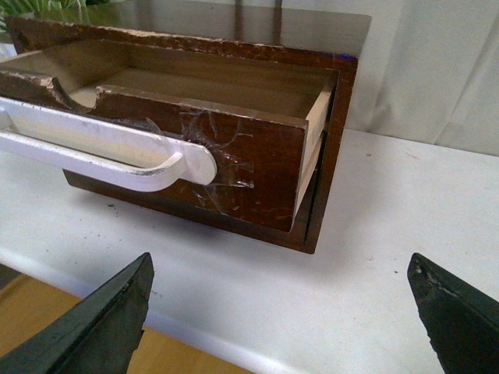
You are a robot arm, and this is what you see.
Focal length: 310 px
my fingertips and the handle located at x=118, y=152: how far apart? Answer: About 16.3 cm straight-line.
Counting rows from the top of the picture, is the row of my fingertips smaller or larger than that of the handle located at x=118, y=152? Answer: The row number is larger for the fingertips.
